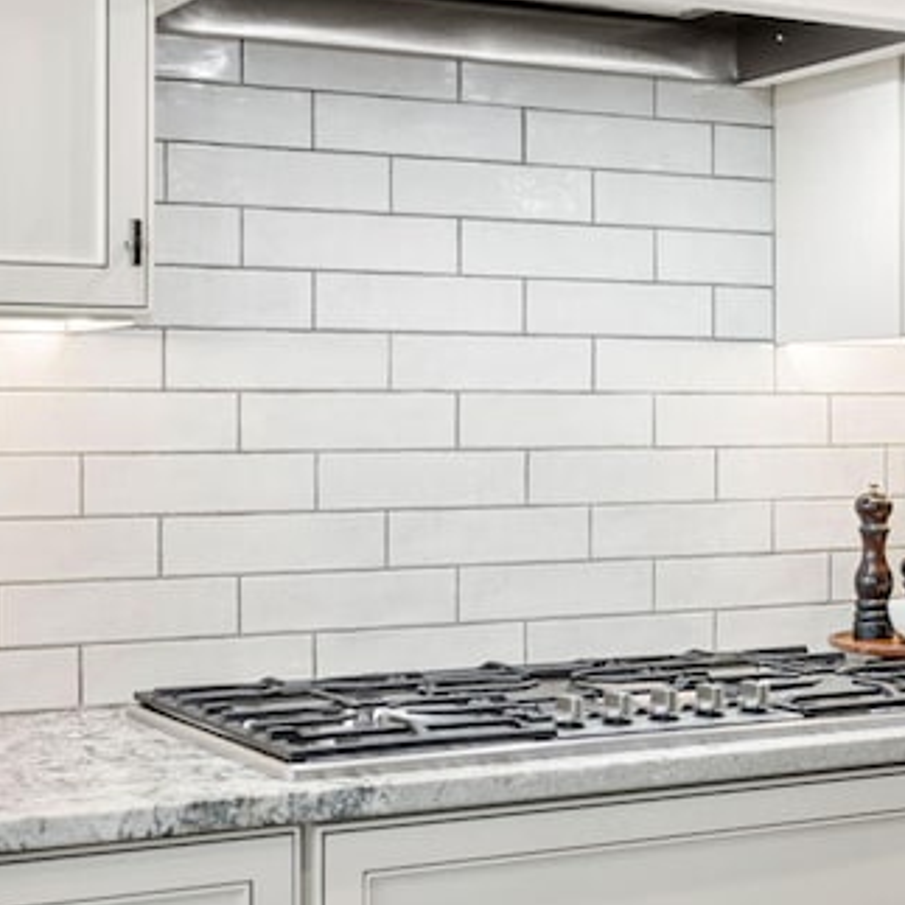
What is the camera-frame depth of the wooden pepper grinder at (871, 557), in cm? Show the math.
Opposite edges: (873, 488), (873, 644)
Real size parallel to the image plane ~ 23.6 cm
Apparent size = 644 - 488 = 156 px
Focal length ~ 2070 px
Depth = focal length * real size / apparent size = 2070 * 23.6 / 156 = 313.2 cm
